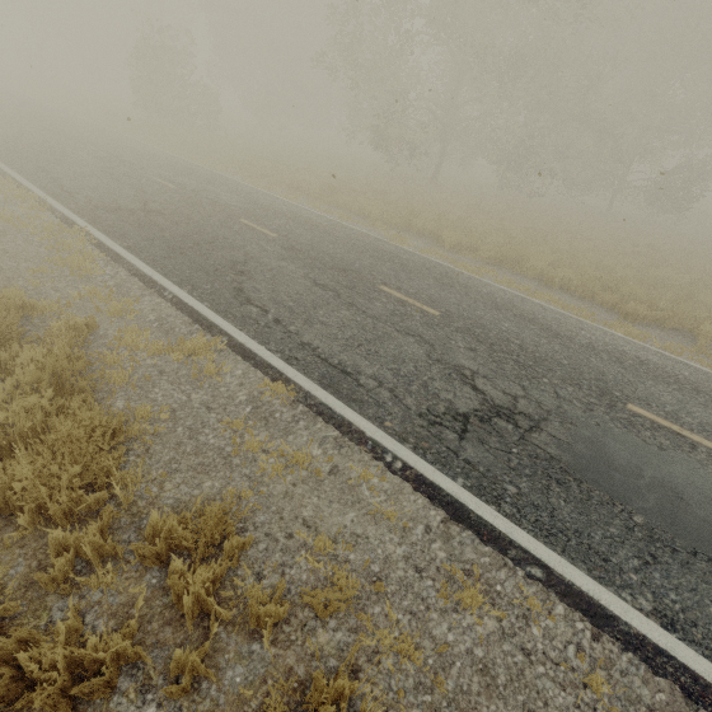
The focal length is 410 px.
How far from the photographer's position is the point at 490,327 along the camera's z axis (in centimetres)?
803

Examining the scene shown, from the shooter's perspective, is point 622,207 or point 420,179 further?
point 622,207

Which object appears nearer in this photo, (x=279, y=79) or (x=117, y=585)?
(x=117, y=585)

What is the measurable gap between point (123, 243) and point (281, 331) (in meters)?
4.64

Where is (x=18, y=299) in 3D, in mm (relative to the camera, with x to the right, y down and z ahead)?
(-4709, -792, 5622)

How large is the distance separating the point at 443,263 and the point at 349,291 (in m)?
4.43

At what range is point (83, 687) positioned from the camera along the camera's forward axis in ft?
8.11

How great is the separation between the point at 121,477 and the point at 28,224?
7968mm

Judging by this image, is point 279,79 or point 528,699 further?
point 279,79

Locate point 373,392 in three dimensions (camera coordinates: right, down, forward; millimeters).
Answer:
(236, 496, 5611)

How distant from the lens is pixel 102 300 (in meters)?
6.73

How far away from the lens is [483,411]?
5.63m

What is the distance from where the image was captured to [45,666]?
2.51 m

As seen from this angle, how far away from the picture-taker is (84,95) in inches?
1317

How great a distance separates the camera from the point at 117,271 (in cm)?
765

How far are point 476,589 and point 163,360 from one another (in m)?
4.71

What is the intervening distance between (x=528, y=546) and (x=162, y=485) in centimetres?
363

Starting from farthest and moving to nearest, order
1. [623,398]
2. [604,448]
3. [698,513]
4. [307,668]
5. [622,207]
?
[622,207]
[623,398]
[604,448]
[698,513]
[307,668]

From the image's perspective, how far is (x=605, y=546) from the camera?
13.5ft

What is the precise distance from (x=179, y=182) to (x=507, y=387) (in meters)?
12.8

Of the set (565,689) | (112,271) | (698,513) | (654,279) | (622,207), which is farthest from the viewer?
(622,207)

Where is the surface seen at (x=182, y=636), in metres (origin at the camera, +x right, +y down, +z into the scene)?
(-1.26, 2.03, 2.97)

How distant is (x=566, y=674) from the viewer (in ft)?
10.6
